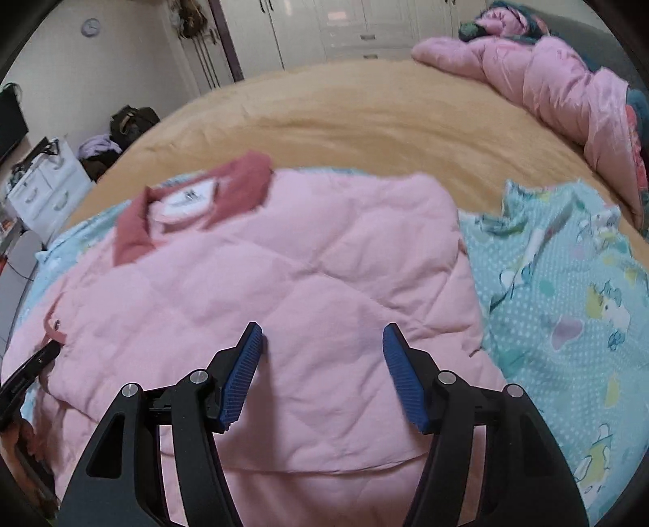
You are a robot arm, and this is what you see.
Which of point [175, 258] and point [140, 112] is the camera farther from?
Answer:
Point [140, 112] is deeper.
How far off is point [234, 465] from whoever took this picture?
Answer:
The depth is 93mm.
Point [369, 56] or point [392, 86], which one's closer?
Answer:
Point [392, 86], I think.
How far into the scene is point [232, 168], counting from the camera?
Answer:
I'd estimate 267mm.
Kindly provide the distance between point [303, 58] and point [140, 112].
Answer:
Around 1512mm, point to point.
